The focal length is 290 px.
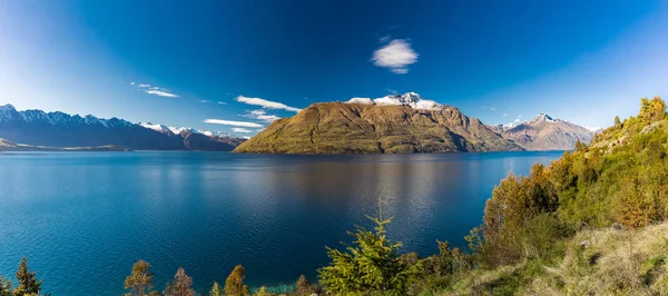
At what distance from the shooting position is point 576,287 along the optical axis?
40.7 ft

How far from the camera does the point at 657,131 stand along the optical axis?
3822cm

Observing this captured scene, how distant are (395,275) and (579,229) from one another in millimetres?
25538

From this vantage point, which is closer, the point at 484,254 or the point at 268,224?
the point at 484,254

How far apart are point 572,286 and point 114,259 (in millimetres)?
69595

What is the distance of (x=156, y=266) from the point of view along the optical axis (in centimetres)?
5347

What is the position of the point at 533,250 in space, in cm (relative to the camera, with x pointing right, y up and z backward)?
(1464, -755, -2116)

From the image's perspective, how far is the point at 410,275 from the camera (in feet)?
64.8

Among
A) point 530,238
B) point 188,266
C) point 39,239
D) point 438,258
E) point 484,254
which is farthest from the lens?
point 39,239

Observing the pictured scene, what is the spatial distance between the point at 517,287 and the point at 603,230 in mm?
14577

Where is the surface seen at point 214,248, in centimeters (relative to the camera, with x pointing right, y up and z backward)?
(-2526, -2127, -6094)

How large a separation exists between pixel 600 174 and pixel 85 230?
10533cm

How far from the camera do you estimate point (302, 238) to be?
66.6 meters

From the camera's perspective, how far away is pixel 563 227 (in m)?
28.9

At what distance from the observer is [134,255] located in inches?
2254

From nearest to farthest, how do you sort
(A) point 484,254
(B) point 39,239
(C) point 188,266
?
(A) point 484,254 → (C) point 188,266 → (B) point 39,239

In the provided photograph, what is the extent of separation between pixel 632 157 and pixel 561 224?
66.0ft

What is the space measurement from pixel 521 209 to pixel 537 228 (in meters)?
25.1

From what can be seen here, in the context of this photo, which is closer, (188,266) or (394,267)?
(394,267)

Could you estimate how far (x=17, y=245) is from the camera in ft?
196

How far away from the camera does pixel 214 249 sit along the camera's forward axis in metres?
60.5

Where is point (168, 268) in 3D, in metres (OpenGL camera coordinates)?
(-30.08, -21.98, -52.53)

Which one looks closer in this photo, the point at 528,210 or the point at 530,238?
the point at 530,238
